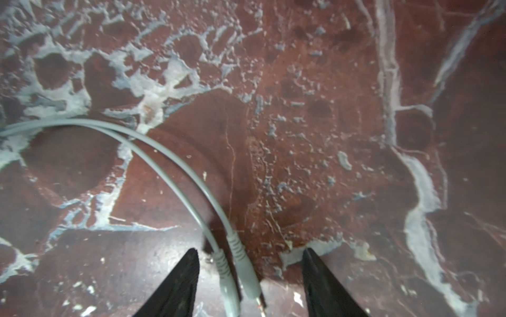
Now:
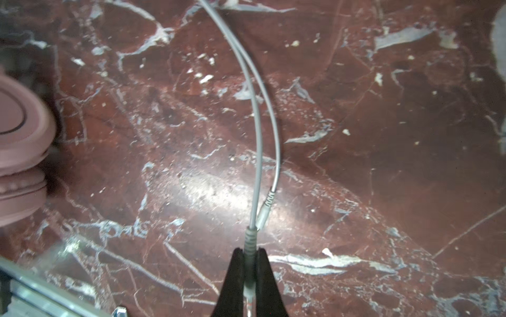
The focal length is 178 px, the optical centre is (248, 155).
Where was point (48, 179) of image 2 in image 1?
out of view
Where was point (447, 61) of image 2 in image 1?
[369, 274]
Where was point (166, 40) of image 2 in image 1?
[28, 269]
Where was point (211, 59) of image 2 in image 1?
[89, 288]
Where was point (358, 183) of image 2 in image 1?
out of view
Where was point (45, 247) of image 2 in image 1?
out of view
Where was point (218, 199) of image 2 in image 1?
out of view
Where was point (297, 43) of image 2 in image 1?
hidden
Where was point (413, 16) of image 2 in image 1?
[315, 227]
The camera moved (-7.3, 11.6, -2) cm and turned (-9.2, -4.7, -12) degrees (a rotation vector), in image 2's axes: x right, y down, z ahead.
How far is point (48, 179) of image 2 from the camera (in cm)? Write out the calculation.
In image 1: out of view, so can't triangulate
Depth ≈ 22.3 cm
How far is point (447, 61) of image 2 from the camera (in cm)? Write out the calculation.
In image 1: (369, 274)
Lens distortion: small, but non-square pixels can throw off triangulation
Depth ≈ 11.9 cm
